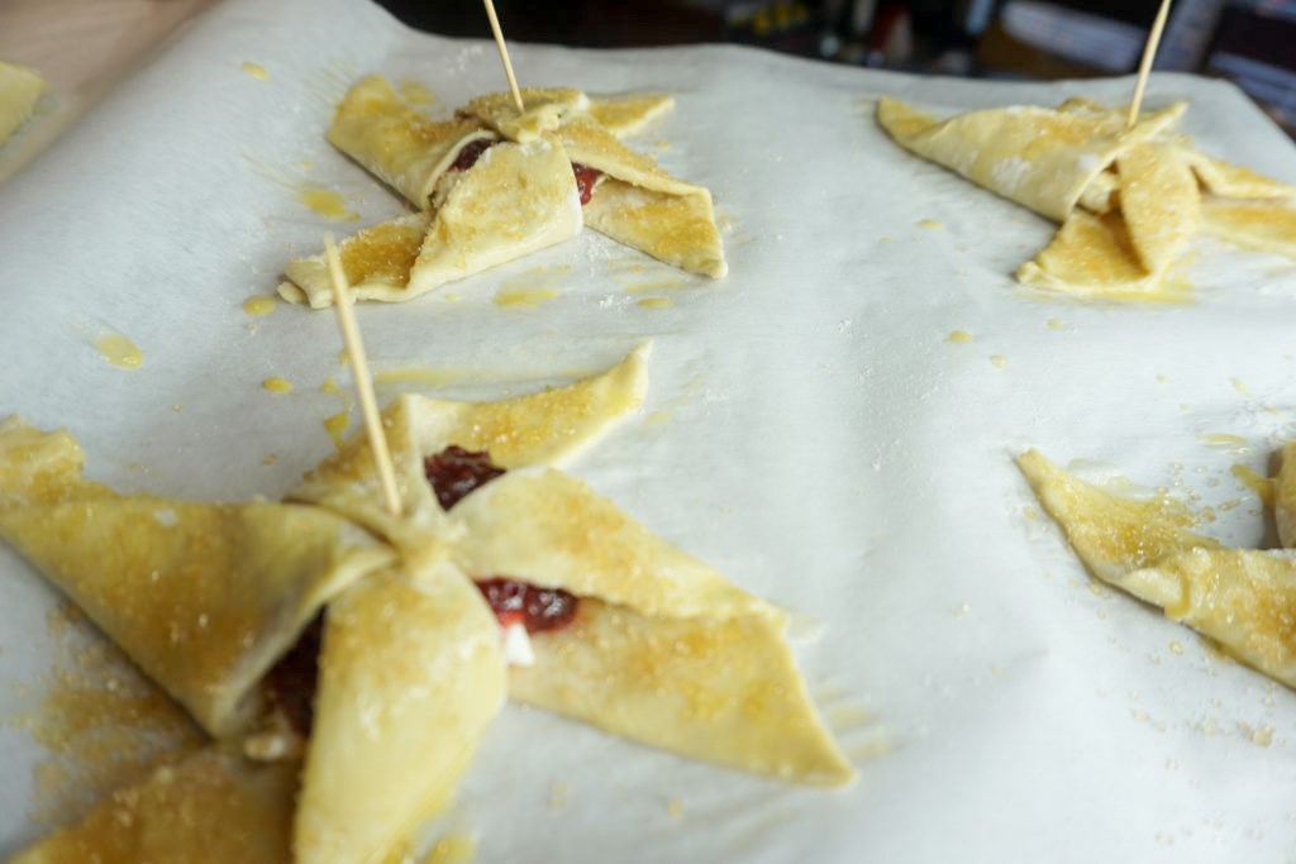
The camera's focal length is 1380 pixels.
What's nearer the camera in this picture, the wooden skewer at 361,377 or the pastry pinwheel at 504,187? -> the wooden skewer
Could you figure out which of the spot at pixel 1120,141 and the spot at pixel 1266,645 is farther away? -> the spot at pixel 1120,141
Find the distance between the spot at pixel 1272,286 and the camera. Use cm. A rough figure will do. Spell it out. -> thirty-three centimetres
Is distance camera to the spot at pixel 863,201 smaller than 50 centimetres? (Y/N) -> Y
